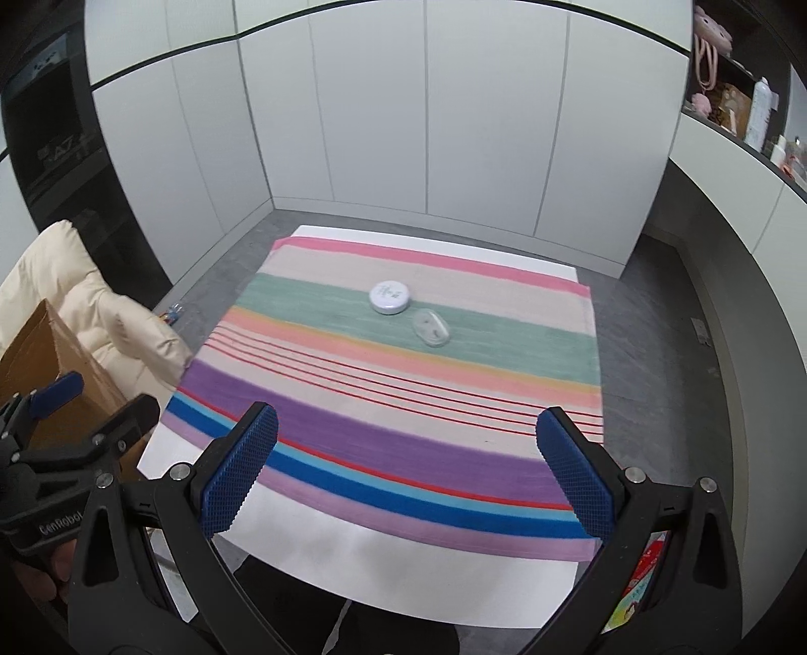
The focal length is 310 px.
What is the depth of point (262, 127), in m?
1.214
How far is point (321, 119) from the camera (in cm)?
111.0
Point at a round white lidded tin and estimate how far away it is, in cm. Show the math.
Pixel: (389, 296)
Edges: (369, 298), (410, 298)
Size in pixels = 410 - 369 = 41 px
Real size ~ 5.8 cm
Depth = focal length * real size / size in pixels = 310 * 5.8 / 41 = 43.9 cm
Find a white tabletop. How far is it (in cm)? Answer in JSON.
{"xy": [404, 570], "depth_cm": 22.7}
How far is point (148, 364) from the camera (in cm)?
40.0
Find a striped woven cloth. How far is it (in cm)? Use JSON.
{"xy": [404, 403], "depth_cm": 34.9}
